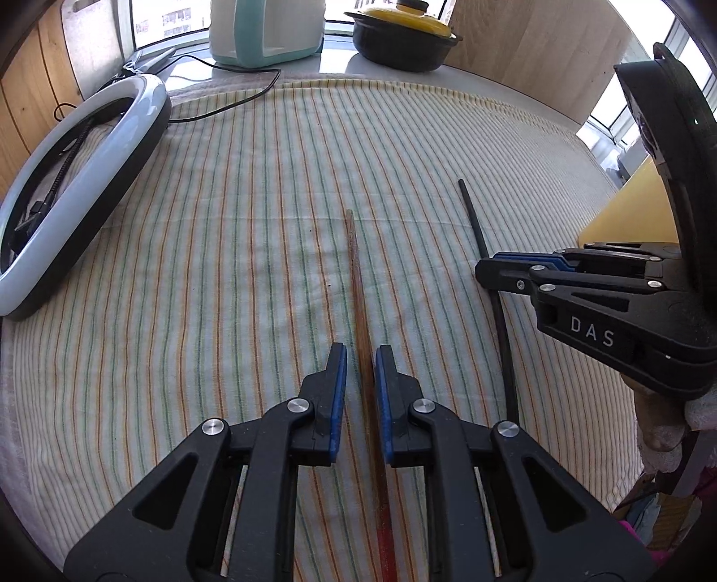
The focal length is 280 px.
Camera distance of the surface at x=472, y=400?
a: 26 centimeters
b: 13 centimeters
b

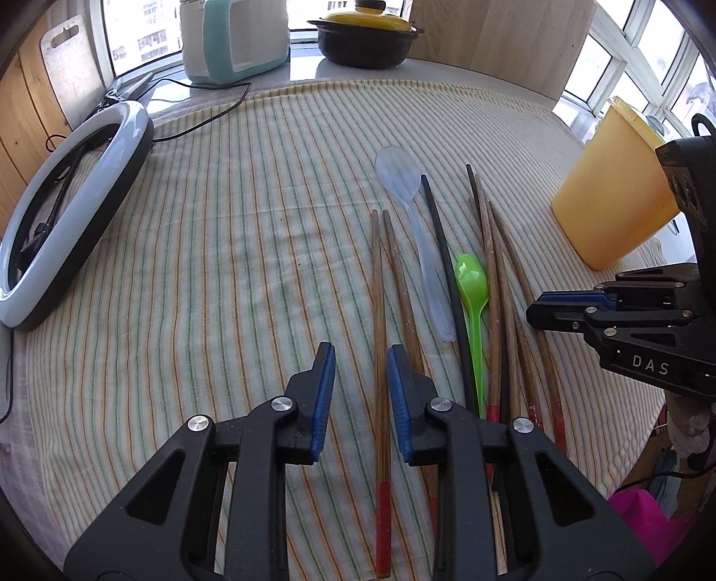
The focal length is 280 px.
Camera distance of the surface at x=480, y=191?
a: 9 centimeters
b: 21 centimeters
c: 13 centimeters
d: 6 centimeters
b

